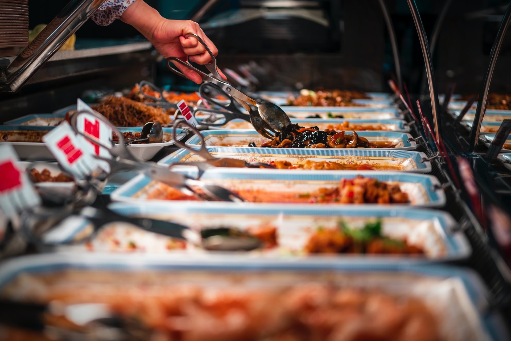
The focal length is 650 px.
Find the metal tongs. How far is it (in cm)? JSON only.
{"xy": [153, 167], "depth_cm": 71.2}
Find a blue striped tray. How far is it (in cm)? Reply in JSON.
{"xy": [285, 226], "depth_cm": 66.9}
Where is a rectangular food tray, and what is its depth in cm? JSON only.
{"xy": [292, 183], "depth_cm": 79.6}
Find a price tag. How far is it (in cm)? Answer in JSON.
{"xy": [94, 132], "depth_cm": 75.6}
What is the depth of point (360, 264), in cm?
56.6
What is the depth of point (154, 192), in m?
0.76
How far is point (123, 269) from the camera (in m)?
0.57
